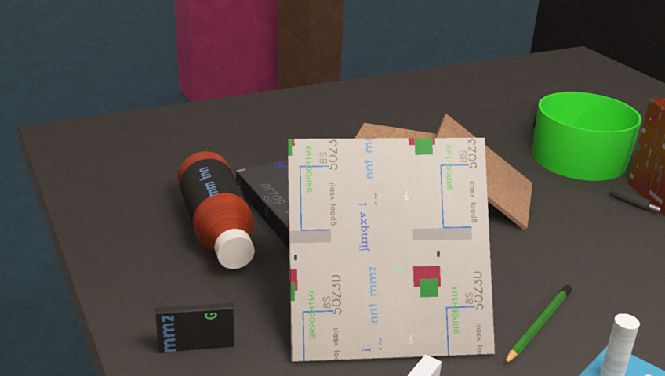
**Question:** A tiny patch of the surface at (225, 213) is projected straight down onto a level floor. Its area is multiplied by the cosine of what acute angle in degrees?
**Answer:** 25

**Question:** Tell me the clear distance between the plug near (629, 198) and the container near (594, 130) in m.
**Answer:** 0.029

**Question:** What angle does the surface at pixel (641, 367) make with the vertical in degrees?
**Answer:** 90

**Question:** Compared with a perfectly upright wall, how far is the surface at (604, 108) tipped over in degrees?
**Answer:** 1

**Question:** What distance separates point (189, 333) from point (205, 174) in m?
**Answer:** 0.180

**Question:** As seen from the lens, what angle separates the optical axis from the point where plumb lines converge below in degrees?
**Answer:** 61

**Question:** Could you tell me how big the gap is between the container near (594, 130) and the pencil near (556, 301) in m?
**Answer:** 0.208

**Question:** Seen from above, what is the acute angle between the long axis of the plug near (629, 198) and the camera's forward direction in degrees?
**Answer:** 47

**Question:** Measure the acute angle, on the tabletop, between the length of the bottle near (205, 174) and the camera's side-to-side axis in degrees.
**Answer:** 71

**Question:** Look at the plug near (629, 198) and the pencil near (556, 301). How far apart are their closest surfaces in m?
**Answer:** 0.176

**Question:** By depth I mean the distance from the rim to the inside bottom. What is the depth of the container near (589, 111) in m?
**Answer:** 0.051

